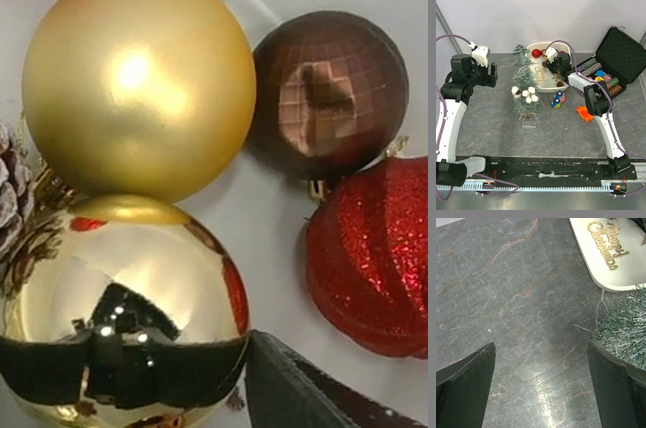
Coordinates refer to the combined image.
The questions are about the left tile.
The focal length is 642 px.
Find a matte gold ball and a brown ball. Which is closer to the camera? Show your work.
Matte gold ball: at (136, 80), depth ~ 14.1 cm
Brown ball: at (330, 92), depth ~ 16.8 cm
Compare the depths: 14.1 < 16.8
Closer: matte gold ball
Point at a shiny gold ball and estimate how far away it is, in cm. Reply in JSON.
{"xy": [119, 316], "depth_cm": 12.2}
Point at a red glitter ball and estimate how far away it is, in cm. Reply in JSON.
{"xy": [412, 255], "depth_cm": 15.5}
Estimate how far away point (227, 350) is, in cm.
12.7
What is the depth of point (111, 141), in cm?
14.5
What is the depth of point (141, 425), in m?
0.123
